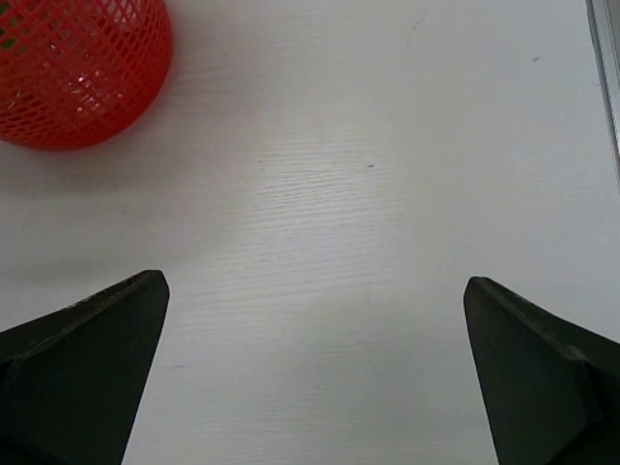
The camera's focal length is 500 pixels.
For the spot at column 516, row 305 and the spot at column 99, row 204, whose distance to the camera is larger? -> the spot at column 99, row 204
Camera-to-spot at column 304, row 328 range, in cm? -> 37.4 centimetres
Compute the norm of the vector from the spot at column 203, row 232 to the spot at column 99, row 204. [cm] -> 8.7 centimetres
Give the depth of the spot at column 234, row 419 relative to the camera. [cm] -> 36.7 centimetres
